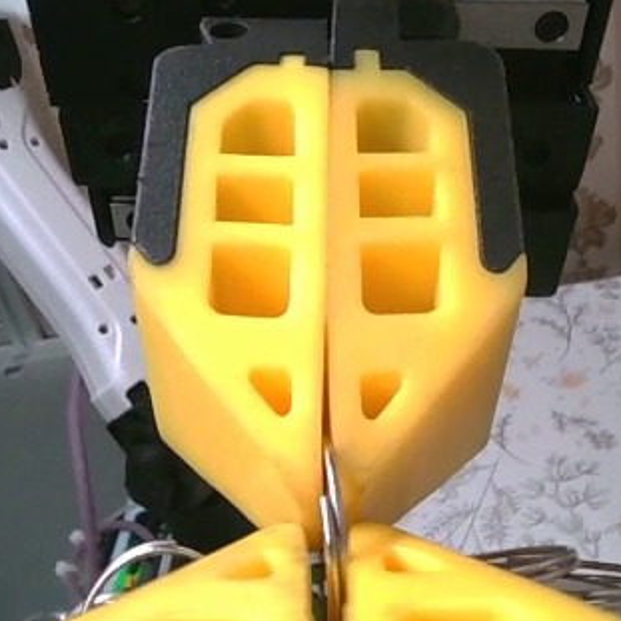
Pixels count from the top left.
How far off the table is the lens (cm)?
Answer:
The camera is at 39.9 centimetres.
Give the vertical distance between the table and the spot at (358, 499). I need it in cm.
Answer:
Its height is 33.4 centimetres.
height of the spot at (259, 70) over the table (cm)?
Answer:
Its height is 36.9 centimetres.
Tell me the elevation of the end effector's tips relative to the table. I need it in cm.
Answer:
The tips are 32.3 centimetres up.
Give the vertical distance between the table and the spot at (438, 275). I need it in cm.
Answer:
Its height is 34.6 centimetres.
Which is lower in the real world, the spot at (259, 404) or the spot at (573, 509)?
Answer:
The spot at (573, 509) is lower.
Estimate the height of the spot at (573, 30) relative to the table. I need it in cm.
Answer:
It's 35.6 centimetres up.
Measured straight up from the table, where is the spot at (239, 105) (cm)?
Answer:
Its height is 36.7 centimetres.
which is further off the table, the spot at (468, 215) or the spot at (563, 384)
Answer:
The spot at (468, 215) is higher.
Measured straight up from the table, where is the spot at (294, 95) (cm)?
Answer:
It's 36.6 centimetres up.
